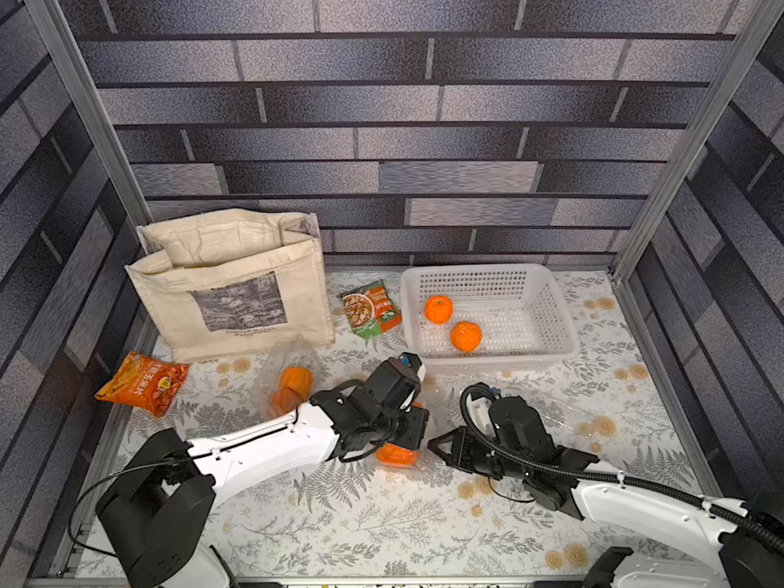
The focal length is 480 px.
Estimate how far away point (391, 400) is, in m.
0.667
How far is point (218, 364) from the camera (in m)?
1.053
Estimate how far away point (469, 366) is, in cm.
108.1
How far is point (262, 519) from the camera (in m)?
0.850
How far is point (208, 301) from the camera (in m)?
0.931
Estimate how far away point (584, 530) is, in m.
0.835
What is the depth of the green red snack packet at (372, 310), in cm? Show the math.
Physical span ≈ 12.7 cm
Opposite edges: (360, 288), (383, 333)
Span in the image = sqrt((383 - 360)^2 + (333 - 288)^2) = 51 px
Depth = focal length * physical span / span in the image = 480 * 12.7 / 51 = 119.5 cm
